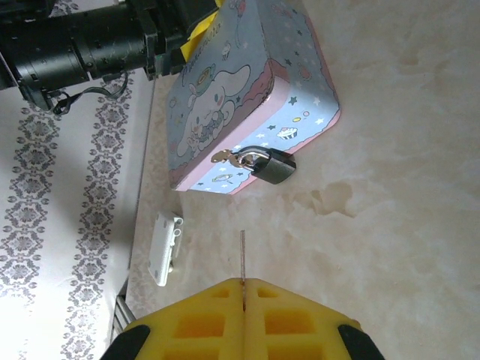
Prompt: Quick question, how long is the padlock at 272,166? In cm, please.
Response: 5.4 cm

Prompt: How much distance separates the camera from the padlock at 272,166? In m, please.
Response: 0.256 m

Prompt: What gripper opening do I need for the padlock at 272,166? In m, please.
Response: 0.029 m

